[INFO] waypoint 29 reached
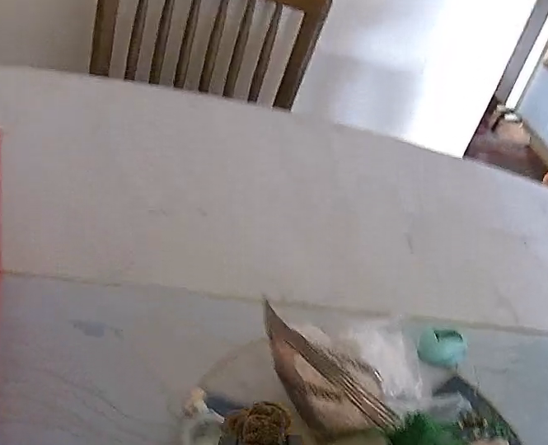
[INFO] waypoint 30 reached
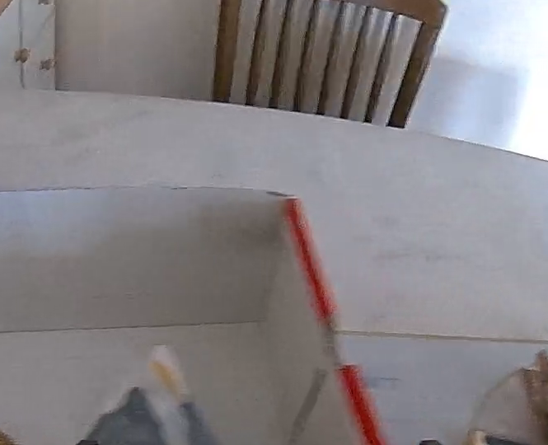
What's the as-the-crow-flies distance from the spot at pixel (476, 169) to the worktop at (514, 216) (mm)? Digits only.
80

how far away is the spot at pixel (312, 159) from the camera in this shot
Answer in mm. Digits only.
604

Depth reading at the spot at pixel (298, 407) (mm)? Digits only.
335

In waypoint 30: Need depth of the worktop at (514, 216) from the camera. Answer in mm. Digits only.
598

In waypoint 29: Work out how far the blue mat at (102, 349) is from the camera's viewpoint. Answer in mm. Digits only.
359

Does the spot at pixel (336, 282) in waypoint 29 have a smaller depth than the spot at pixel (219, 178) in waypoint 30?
Yes.

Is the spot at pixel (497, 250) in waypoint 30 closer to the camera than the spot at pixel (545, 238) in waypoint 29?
Yes.

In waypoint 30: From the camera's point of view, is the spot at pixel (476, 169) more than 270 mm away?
Yes.

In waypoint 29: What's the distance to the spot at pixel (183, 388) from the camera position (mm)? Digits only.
354

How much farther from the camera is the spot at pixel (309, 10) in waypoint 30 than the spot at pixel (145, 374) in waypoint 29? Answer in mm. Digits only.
854

